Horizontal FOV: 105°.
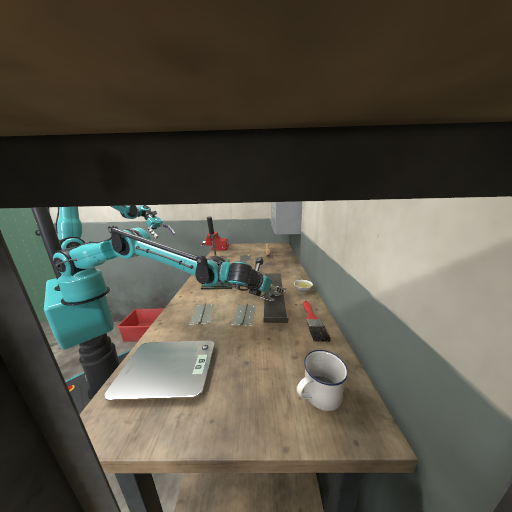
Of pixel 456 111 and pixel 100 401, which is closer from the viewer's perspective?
pixel 456 111

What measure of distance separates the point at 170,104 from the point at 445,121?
0.115 m

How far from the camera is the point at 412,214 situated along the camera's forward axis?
0.336 meters

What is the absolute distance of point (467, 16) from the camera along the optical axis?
3.4 centimetres

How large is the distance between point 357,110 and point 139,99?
7.4cm

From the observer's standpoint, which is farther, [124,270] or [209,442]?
[124,270]

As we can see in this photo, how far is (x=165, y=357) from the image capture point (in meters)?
0.528

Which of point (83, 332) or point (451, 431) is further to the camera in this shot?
point (83, 332)

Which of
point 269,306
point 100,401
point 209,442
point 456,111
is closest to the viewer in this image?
point 456,111

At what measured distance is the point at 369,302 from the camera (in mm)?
474

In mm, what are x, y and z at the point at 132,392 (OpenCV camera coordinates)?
(-275, 304, 436)

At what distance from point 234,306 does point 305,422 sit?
0.460 meters

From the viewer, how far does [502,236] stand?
213 mm

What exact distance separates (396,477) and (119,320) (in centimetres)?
255.4

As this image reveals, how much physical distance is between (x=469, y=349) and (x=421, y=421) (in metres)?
0.174

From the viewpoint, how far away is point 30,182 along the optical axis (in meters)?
0.100

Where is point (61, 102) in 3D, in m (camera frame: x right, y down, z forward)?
(-0.060, -0.048, 0.061)

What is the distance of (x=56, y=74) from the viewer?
4.7 cm

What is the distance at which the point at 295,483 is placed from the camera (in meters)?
0.769

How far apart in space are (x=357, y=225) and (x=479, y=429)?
409 mm

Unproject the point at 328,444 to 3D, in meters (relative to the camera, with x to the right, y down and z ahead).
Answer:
(0.131, 0.340, 0.354)

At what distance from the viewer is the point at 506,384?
21.2cm

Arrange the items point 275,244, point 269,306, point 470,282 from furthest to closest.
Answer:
point 275,244
point 269,306
point 470,282
